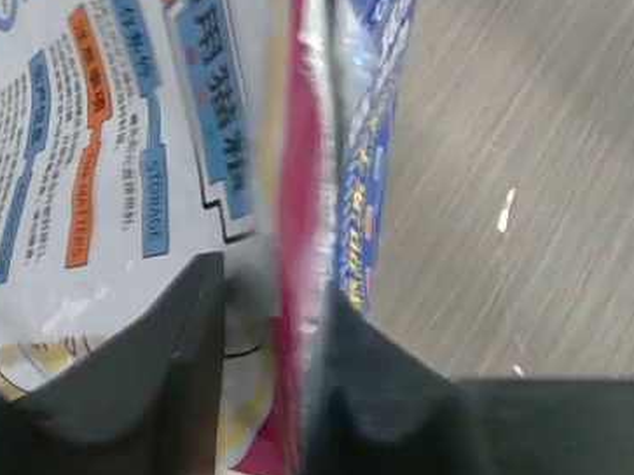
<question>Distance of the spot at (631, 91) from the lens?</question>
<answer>18.9 inches</answer>
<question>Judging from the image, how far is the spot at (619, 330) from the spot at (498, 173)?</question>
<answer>4.6 inches</answer>
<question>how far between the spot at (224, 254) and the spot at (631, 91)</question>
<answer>16.4 inches</answer>
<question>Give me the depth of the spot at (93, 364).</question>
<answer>3.3 inches</answer>
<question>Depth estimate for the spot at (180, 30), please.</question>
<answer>5.6 inches</answer>
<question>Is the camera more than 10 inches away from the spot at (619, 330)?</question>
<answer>Yes</answer>
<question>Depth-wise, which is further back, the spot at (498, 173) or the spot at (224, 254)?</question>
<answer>The spot at (498, 173)</answer>
